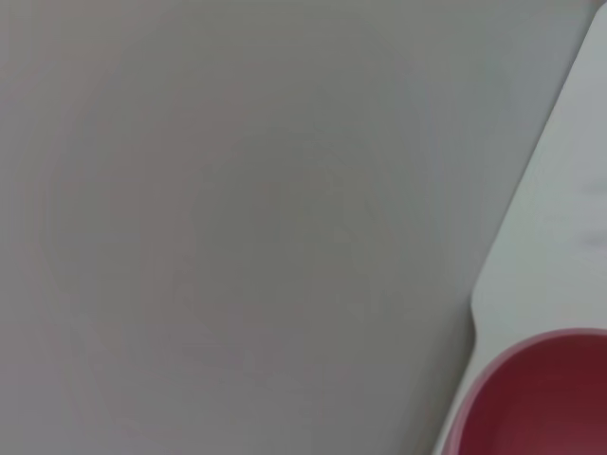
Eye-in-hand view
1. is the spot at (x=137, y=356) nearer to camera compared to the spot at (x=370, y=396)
yes
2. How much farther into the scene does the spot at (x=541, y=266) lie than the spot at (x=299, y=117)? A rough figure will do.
8 cm
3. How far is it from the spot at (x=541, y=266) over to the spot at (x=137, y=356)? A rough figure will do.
32 cm
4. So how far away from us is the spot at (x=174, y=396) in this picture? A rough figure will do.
32 cm
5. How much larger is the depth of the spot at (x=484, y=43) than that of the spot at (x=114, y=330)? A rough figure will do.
22 cm
